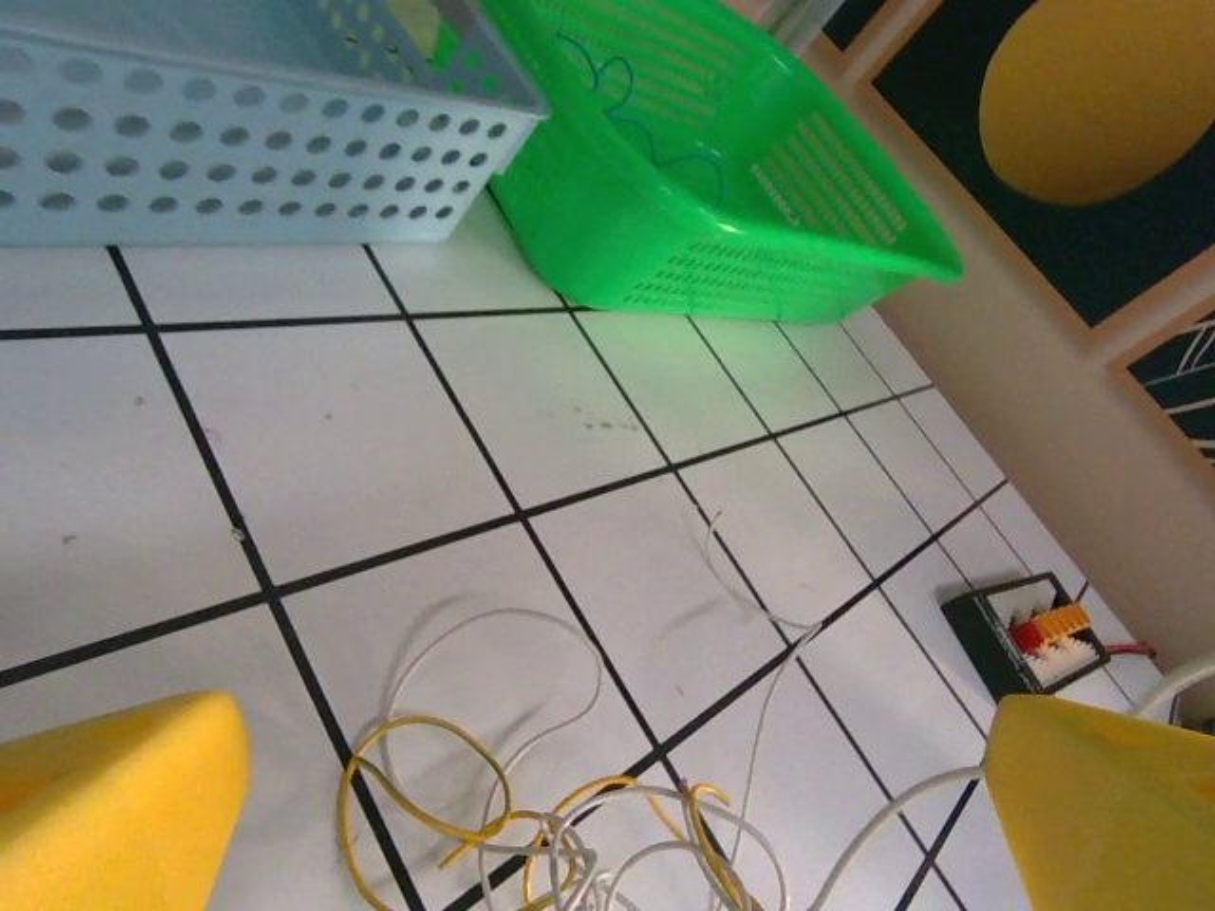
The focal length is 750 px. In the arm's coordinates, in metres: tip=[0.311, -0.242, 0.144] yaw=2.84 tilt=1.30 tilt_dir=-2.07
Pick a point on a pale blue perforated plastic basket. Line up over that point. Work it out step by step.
Pale blue perforated plastic basket: at (166, 122)
Spot straight below the gripper: below the image
Error right in the image ≈ -0.111 m
Error up in the image ≈ 0.181 m
Image right, in the arm's axes = (cos(yaw), sin(yaw)) = (cos(2.84), sin(2.84)) = (-0.955, 0.297)
Image up, in the arm's axes = (-sin(yaw), cos(yaw)) = (-0.297, -0.955)
Move = error right × image right + error up × image up = -0.111 × (-0.955, 0.297) + 0.181 × (-0.297, -0.955) = (0.052, -0.206) m
Target = tip + move = (0.311, -0.242) + (0.052, -0.206) = (0.363, -0.448) m
Length of the move = √(0.052² + (-0.206)²) = 0.212 m
Already lined up (within 0.02 m)? 0.212 ≥ 0.02, so no
